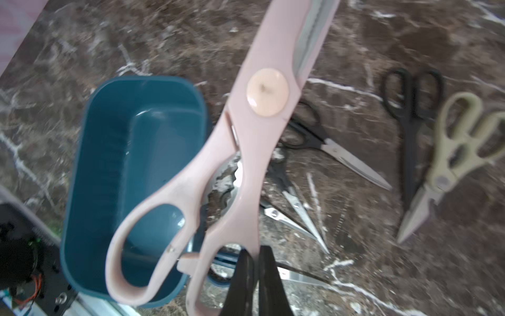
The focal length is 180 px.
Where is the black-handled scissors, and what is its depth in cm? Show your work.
Location: (411, 115)
Edges: (410, 203), (412, 75)
Span in the image = √((412 - 410)² + (203 - 75)²) = 128 px
True span ≈ 15.6 cm
Depth = focal length · true span / span in the image = 180 · 15.6 / 128 = 21.9 cm
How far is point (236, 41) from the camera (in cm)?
28.1
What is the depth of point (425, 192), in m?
0.220
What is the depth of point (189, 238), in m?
0.087
